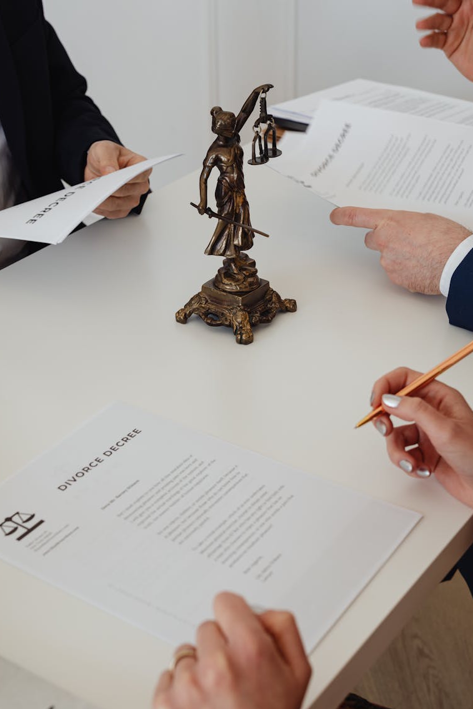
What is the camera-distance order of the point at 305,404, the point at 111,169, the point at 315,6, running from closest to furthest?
the point at 305,404, the point at 111,169, the point at 315,6

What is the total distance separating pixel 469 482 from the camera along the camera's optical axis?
2.58ft

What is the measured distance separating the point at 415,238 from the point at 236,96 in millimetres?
1997

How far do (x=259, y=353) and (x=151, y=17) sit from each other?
2.28 meters

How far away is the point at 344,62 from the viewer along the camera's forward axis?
2.56m

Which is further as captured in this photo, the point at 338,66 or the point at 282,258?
the point at 338,66

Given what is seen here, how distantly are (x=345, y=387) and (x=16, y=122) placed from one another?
0.81m

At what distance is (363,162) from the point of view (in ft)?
4.44

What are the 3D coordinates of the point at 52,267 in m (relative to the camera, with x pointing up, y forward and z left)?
(0.13, 1.26, 0.28)

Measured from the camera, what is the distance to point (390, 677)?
1.58 meters

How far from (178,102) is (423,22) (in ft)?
5.46

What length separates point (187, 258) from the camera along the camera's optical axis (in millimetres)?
1246

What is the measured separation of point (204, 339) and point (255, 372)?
10cm

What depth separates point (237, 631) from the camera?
0.59 m

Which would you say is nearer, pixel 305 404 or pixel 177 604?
pixel 177 604

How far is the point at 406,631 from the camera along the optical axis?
1676 mm

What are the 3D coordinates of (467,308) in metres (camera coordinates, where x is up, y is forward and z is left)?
(0.06, 1.04, -0.29)

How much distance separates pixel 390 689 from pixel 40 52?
1.32 m

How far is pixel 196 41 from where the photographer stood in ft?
9.51

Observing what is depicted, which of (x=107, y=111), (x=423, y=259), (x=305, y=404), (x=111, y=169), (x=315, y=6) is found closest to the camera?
(x=305, y=404)

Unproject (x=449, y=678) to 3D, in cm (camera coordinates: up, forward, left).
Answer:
(-61, 157, -40)

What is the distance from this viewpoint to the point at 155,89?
309 centimetres

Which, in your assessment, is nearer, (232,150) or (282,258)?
(232,150)
